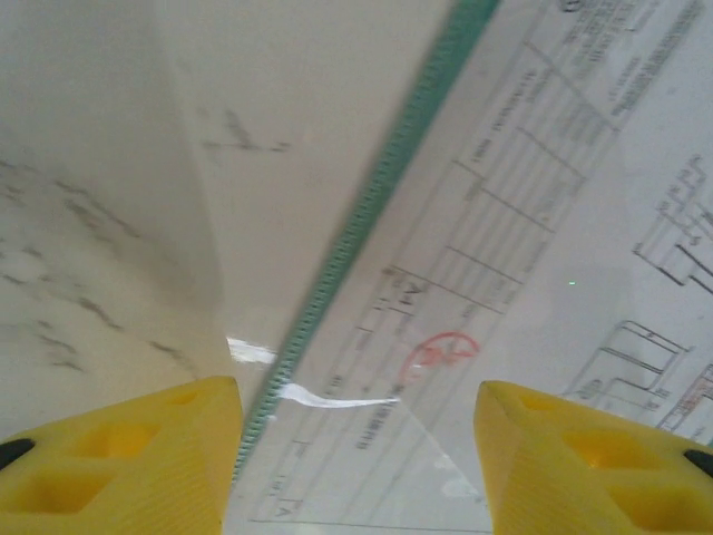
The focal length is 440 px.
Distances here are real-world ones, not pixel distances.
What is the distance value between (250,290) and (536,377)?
97 mm

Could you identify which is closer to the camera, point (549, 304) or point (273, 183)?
point (273, 183)

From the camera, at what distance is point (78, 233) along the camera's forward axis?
0.241 feet

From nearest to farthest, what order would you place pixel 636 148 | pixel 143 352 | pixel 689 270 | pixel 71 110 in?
pixel 71 110 → pixel 143 352 → pixel 636 148 → pixel 689 270

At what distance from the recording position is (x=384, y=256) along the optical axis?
0.098 m

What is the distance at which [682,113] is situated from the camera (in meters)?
0.113

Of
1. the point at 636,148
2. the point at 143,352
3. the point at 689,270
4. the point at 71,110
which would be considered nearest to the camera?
the point at 71,110

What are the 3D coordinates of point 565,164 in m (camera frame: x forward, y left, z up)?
(0.106, -0.051, 0.025)

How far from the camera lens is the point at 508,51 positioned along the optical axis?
0.088 metres

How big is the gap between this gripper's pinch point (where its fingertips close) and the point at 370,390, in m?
0.019

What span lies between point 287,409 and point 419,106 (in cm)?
7.5

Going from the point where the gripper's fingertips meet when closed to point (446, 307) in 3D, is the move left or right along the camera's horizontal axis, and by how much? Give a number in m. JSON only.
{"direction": "right", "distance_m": 0.022}

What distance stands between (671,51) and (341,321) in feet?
0.333

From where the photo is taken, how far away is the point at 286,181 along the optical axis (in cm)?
8.3

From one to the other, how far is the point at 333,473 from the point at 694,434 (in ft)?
0.596

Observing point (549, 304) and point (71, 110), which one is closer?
point (71, 110)

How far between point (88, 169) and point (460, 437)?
122mm

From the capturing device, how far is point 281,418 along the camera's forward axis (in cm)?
10.6

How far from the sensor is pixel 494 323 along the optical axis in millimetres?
120

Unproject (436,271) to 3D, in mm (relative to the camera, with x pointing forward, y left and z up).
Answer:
(105, -20, -1)

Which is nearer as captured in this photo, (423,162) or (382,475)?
(423,162)

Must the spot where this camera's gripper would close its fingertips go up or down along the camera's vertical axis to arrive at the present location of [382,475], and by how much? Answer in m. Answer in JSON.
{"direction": "down", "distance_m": 0.033}

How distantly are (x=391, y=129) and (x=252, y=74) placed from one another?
2.8cm

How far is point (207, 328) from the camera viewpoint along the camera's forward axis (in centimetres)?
8.9

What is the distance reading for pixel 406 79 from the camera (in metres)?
0.083

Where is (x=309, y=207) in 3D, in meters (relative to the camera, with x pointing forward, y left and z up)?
(0.087, 0.009, 0.011)

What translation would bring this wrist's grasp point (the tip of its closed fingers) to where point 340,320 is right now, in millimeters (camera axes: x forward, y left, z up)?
(5, 4, 17)
